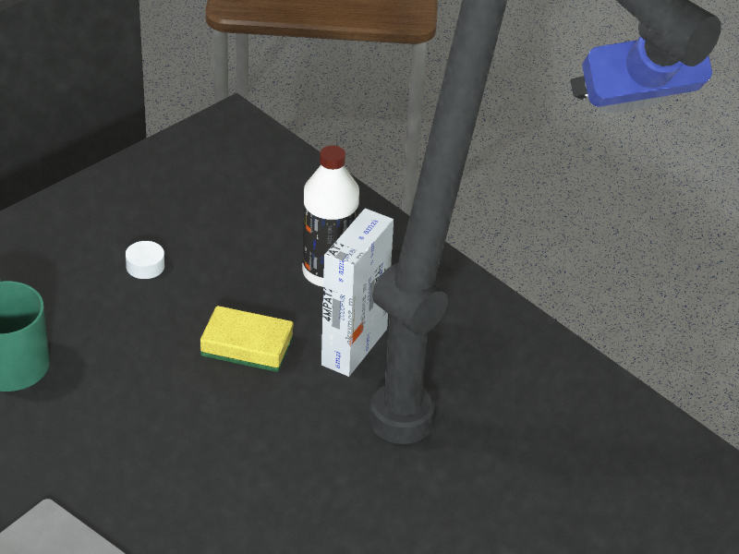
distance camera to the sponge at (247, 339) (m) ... 2.21
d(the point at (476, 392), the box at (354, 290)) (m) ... 0.20
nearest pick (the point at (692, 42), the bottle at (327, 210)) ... point at (692, 42)
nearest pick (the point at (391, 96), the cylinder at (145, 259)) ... cylinder at (145, 259)
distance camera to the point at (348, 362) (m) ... 2.20
